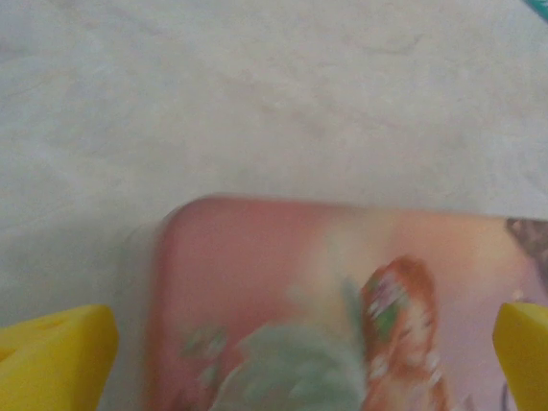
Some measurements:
> How far laterally do the gripper fingers have to travel to be aligned with the blurred lid at (288, 277)?
left by 0.4 centimetres
> How far does the TCP still need to travel forward to reach the level of the blurred lid at (288, 277)?
0.7 centimetres
